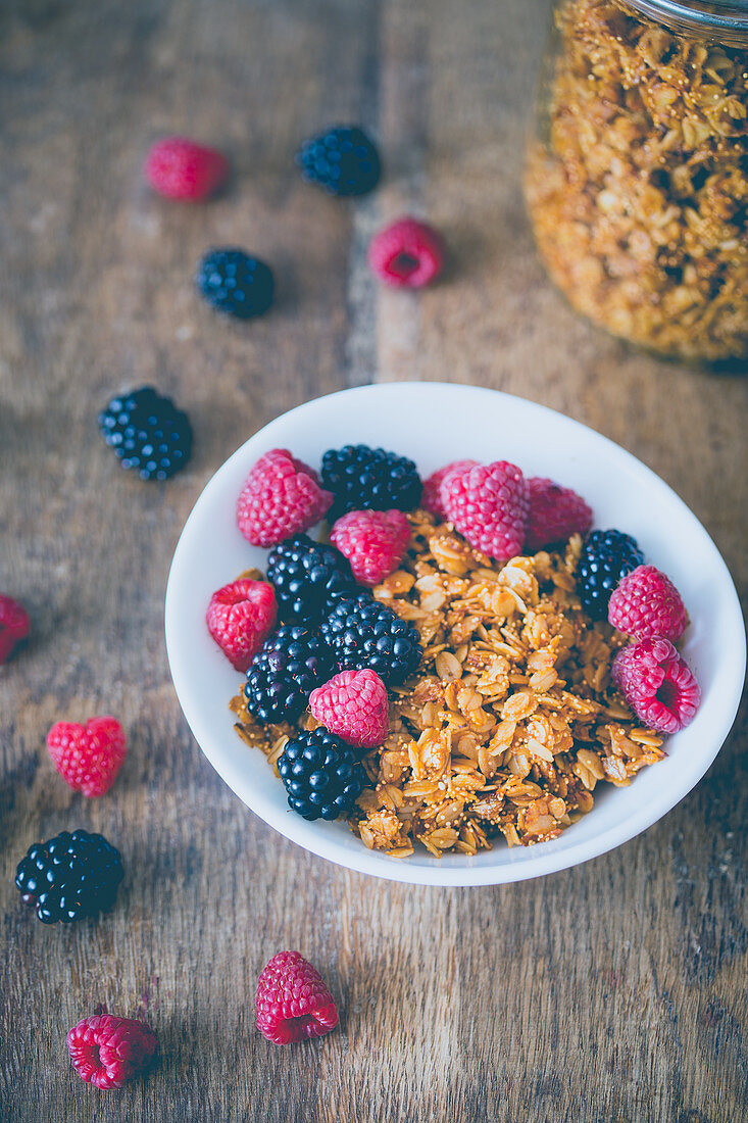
What gripper opening do I need for the red raspberry near (280, 498)? I need it in millimetres.
20 millimetres
the bowl rim near (381, 858) how wide
I need it in millimetres.
130 millimetres
the white bowl near (436, 446) broader than 400 millimetres
No
Tell me how wide the blackberry near (69, 876) is. I need it in millimetres.
22 millimetres
